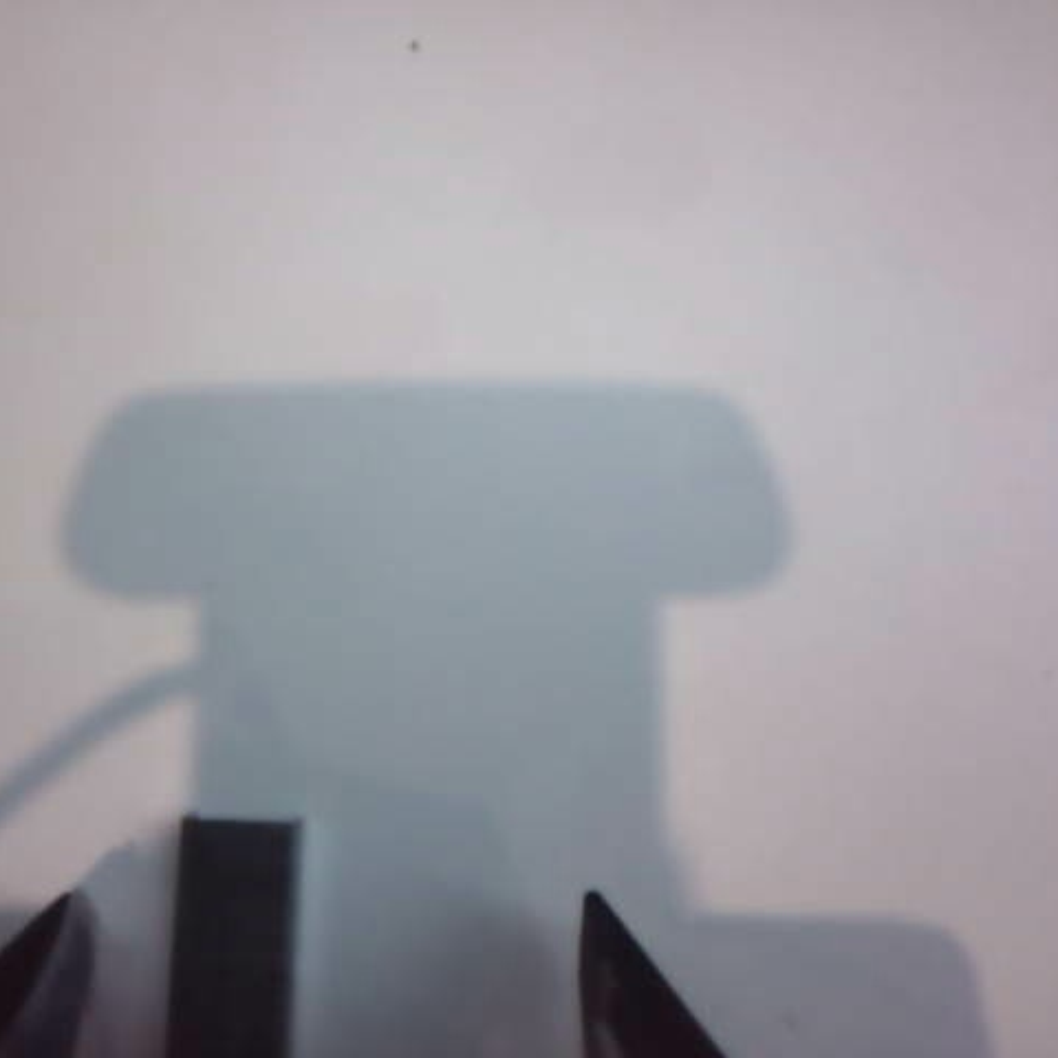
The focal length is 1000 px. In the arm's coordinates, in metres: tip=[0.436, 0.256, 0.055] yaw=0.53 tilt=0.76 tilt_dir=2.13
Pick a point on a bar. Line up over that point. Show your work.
Bar: at (234, 937)
Going straight down, the gripper lands at: (345, 896)
Offset right in the picture ≈ -0.011 m
Offset up in the picture ≈ -0.004 m
Picture right, in the arm's axes = (cos(yaw), sin(yaw)) = (cos(0.53), sin(0.53)) = (0.863, 0.506)
Picture up, in the arm's axes = (-sin(yaw), cos(yaw)) = (-0.506, 0.863)
Move = offset right × picture right + offset up × picture up = -0.011 × (0.863, 0.506) + (-0.004) × (-0.506, 0.863) = (-0.007, -0.009) m
New position = tip + move = (0.436, 0.256) + (-0.007, -0.009) = (0.429, 0.247) m
Length of the move = √((-0.007)² + (-0.009)²) = 0.011 m
Lined up before moving (within 0.02 m)? 0.011 < 0.02, so yes
